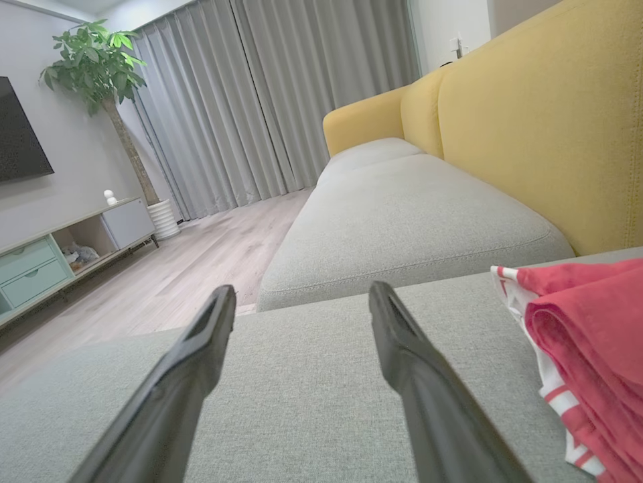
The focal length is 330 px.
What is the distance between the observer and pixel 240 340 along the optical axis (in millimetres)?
389

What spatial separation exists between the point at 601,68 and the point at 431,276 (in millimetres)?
355

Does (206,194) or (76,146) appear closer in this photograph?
(76,146)

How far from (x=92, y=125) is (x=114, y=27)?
1.20 metres

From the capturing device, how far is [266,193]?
382.5cm

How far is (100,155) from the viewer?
2958mm

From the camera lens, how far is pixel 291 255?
2.289 feet

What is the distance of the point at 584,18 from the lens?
49.8cm

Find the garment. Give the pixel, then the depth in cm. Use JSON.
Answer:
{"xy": [633, 355], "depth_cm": 16.6}

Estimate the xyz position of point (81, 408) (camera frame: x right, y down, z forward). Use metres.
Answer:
(-0.271, 0.187, 0.336)

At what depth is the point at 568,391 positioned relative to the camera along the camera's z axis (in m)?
0.19

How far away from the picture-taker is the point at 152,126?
368.6 centimetres

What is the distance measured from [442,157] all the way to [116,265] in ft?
8.78

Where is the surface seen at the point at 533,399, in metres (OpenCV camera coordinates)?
(0.139, 0.103, 0.215)

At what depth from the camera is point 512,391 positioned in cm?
22.5

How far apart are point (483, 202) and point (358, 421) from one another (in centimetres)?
57.8

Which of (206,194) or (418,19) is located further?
(206,194)

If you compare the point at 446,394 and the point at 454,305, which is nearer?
the point at 446,394
